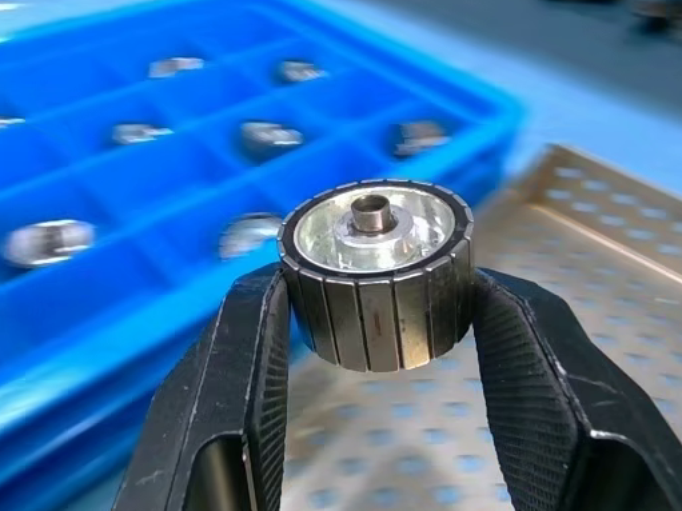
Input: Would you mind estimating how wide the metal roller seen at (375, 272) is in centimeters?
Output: 3.2
